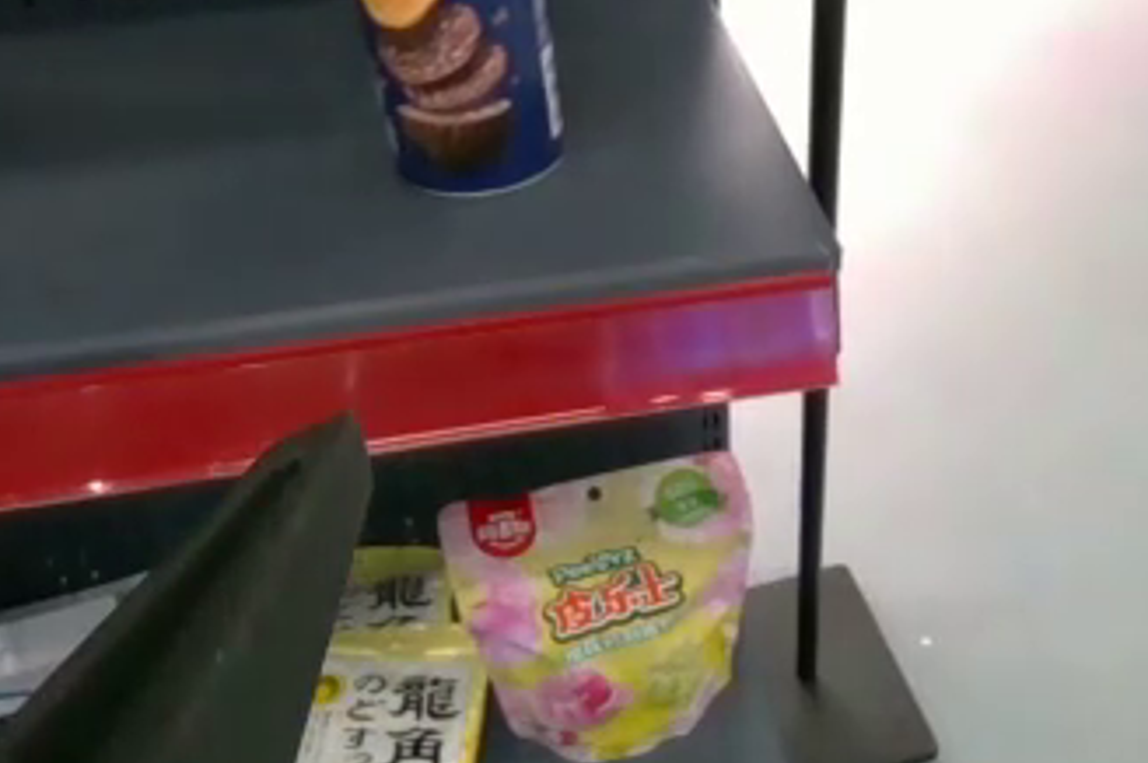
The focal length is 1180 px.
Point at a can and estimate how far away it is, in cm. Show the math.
Position in the image: (456, 85)
Edges: (368, 34), (545, 11)
Span in the image = √((545 - 368)² + (34 - 11)²) = 178 px
Real span ≈ 6.1 cm
Distance from the camera = focal length · real span / span in the image = 1180 · 6.1 / 178 = 40.4 cm
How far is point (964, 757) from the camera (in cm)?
137.3
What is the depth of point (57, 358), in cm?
36.8
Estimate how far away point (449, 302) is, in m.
0.383
